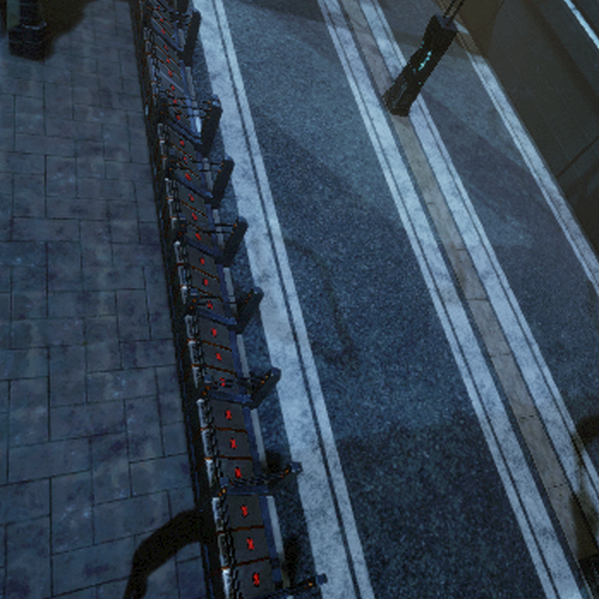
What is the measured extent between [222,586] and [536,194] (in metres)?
11.8

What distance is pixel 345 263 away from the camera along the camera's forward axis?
10205 mm

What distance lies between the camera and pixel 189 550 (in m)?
7.05

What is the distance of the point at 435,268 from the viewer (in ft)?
35.9

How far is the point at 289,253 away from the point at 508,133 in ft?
29.0

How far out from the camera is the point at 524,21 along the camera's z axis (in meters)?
15.2

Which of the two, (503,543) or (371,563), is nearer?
(371,563)

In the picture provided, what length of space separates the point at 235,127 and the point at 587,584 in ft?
33.5

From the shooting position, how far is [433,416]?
914 cm

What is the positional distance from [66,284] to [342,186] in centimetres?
552

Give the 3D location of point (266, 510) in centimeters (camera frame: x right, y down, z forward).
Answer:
(-36, 269, 738)

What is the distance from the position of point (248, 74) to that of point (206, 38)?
1219 millimetres

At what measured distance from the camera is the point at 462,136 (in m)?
13.9

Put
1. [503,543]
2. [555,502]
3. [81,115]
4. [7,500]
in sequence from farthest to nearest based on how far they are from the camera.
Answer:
1. [81,115]
2. [555,502]
3. [503,543]
4. [7,500]

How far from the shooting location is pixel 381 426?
8.73 m

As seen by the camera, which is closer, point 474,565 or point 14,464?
point 14,464

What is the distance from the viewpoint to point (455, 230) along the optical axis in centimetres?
1176

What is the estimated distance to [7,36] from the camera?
33.5 feet

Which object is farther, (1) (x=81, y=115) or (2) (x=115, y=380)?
(1) (x=81, y=115)

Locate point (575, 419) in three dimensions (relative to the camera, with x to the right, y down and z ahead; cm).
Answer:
(541, 234, 1018)

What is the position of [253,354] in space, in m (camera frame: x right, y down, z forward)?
(-0.65, 0.81, 8.64)

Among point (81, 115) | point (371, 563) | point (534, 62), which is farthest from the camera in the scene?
point (534, 62)

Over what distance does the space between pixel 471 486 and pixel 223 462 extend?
13.6ft
